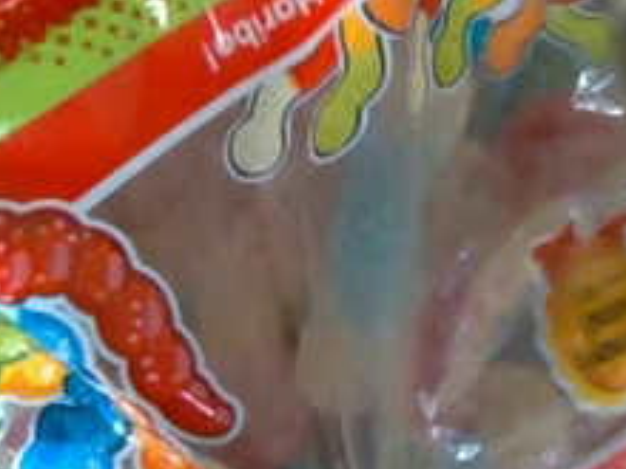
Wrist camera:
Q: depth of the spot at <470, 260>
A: 14.6 cm
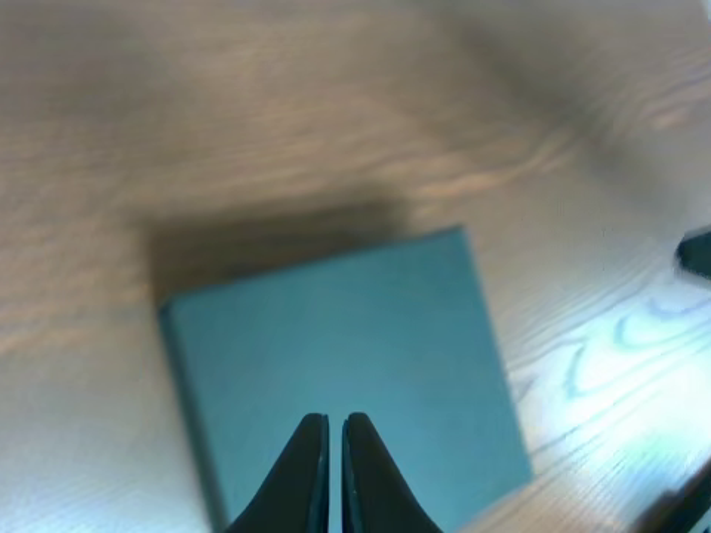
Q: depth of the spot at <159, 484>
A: 29.6 cm
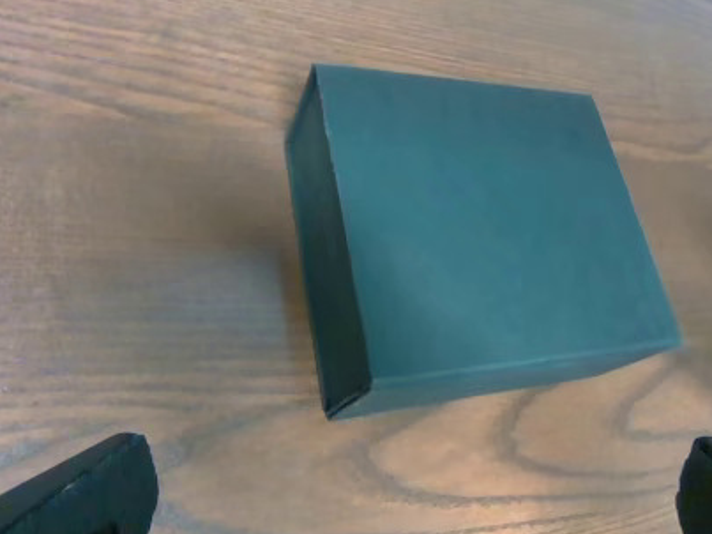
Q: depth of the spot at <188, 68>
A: 39.2 cm
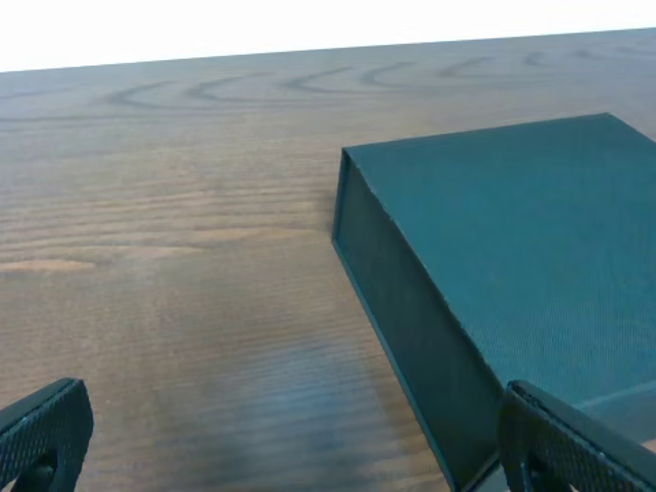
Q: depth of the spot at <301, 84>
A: 52.1 cm
